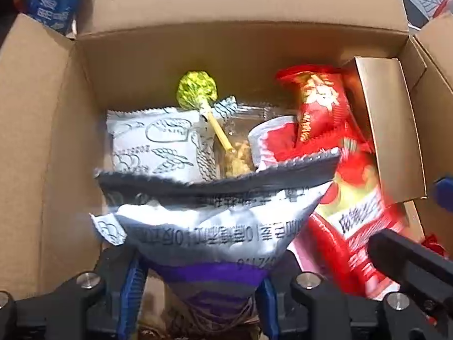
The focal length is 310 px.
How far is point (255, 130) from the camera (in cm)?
17.9
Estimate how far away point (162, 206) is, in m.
0.076
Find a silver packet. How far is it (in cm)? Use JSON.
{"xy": [211, 219], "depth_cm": 7.5}
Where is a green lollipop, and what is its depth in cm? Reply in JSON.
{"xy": [196, 91], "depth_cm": 18.1}
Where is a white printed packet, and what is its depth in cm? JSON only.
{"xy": [154, 146], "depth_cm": 16.4}
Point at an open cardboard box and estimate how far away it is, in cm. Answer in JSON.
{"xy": [20, 154], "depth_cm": 10.6}
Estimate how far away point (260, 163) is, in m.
0.171
